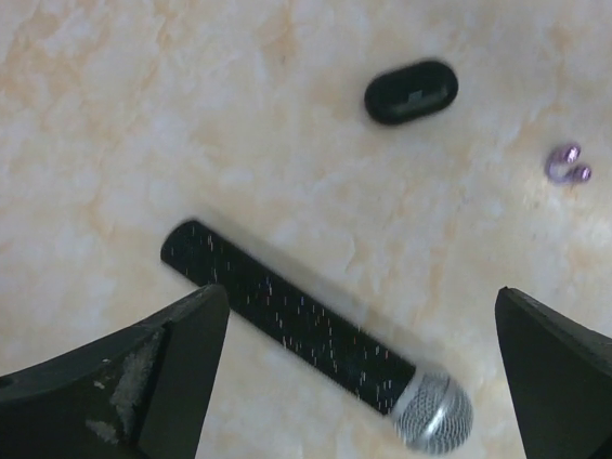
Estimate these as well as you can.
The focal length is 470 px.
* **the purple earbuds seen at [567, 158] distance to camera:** 31 cm
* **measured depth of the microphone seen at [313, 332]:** 30 cm
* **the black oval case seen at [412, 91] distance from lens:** 32 cm
